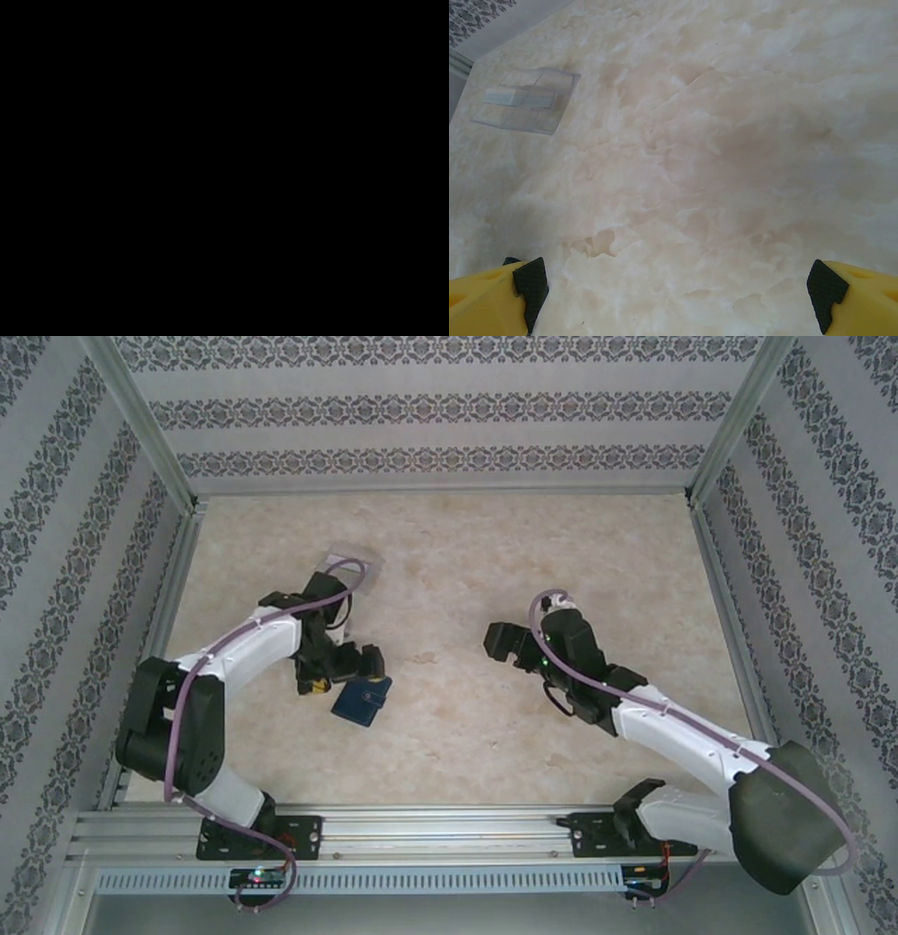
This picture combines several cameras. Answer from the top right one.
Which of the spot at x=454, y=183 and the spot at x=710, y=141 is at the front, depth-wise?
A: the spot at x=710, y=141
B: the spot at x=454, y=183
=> A
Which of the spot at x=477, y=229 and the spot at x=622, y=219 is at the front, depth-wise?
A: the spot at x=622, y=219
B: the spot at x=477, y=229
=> A
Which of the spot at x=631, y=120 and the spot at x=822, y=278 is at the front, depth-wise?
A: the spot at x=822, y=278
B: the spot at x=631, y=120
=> A
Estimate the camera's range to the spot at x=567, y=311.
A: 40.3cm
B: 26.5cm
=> B
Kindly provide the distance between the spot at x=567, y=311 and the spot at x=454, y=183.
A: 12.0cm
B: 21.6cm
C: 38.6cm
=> C
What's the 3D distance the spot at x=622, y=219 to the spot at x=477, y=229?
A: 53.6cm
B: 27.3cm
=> B
